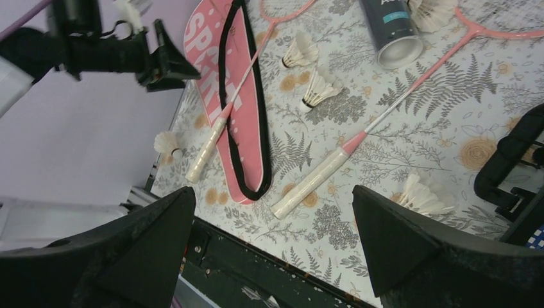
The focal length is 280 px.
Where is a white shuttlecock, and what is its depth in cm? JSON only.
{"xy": [325, 86], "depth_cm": 47.1}
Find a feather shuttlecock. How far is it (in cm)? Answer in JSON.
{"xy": [167, 145], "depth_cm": 74.0}
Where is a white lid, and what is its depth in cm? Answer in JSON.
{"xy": [399, 54], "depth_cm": 44.0}
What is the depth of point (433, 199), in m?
0.33
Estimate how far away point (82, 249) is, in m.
0.07
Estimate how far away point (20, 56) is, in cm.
37.3
